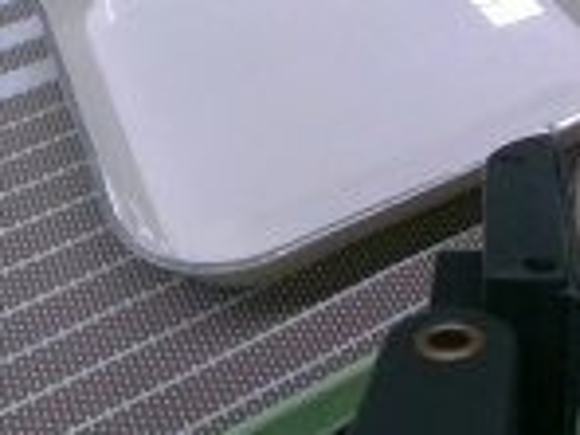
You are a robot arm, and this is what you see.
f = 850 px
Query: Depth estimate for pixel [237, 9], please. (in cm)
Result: Roughly 28.1 cm from the viewpoint.
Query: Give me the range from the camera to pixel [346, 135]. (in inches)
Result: Its depth is about 9.4 in.
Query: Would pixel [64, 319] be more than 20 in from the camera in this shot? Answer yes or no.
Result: No
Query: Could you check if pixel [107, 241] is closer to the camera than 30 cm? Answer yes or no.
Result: Yes
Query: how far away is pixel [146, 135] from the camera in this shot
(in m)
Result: About 0.253 m.
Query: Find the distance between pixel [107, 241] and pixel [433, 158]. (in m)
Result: 0.085 m
